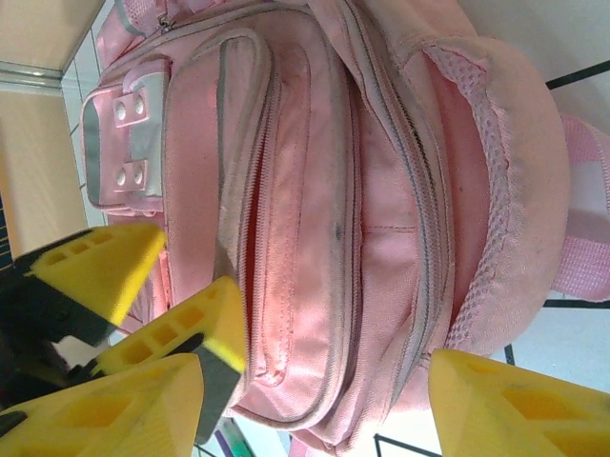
Starting from the pink strap at <583, 276>, which way in the image do you go to reach the pink student bag at <356, 157>: up or down?
(a) down
(b) up
Answer: (b)
Determine whether a 56 millimetres forward translation of the gripper leaves the fingertips short of the point level with the pink strap at <583, 276>.
(a) No
(b) Yes
Answer: (b)
With the pink strap at <583, 276> as the goal, is the required motion of the pink student bag at <356, 157> to the left or to the right in the image?
(a) right
(b) left
Answer: (a)
After the gripper moves 200 millimetres in its pointing direction, are the fingertips short of the point level with the pink student bag at <356, 157>?
(a) Yes
(b) No
Answer: (b)
